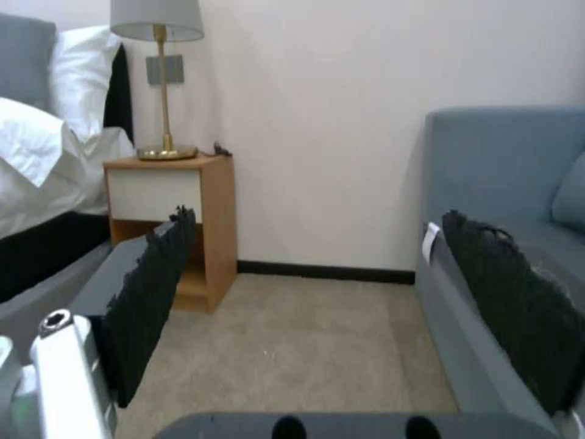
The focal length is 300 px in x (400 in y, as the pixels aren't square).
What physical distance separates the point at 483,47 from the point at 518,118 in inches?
10.74

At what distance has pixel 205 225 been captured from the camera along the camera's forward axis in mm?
1096

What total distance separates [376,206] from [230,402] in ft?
2.76

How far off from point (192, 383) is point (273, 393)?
23.8 centimetres

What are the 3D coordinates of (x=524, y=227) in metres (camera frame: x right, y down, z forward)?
(0.720, 0.017, 0.919)

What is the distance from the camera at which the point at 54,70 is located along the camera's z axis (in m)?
1.15

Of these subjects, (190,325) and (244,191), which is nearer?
(190,325)

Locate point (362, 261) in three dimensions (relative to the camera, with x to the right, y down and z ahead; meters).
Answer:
(0.314, 0.141, 1.350)

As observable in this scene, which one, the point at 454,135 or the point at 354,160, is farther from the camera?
the point at 354,160

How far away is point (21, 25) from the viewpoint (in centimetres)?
107.8

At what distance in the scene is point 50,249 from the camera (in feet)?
3.11

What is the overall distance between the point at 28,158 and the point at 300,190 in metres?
0.93

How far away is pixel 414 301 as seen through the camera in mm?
1220

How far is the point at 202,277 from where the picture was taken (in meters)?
1.25

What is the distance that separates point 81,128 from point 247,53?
69.1cm

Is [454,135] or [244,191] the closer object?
[454,135]

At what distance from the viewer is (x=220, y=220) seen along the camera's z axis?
1233 millimetres

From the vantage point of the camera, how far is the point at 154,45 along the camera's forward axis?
4.411ft

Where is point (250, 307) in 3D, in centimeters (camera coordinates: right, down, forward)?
(-17.2, 26.4, 119.4)

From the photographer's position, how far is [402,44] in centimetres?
118.3

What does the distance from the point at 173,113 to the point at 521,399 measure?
142.9 cm
